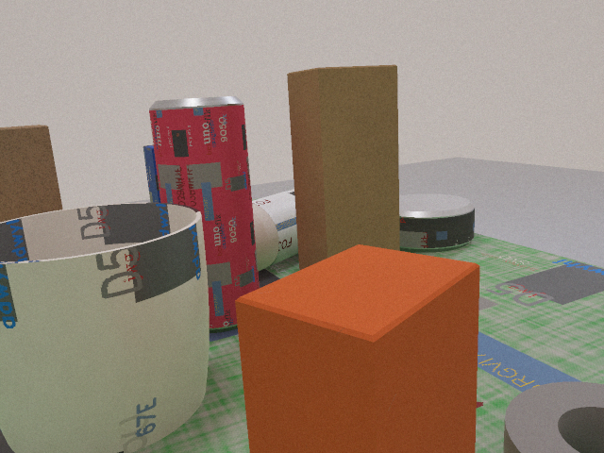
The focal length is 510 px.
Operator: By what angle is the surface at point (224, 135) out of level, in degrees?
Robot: 90
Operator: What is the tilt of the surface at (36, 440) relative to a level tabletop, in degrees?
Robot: 81
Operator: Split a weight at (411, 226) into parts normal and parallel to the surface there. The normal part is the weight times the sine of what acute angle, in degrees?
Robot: 0
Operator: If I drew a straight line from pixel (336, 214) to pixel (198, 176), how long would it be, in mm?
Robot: 77
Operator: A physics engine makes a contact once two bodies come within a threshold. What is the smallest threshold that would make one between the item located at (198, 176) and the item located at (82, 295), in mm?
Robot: 20
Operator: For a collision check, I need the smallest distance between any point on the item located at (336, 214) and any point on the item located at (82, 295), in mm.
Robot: 71
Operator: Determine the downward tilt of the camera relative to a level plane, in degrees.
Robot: 14
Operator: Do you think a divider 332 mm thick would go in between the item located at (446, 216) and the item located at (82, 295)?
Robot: Nope
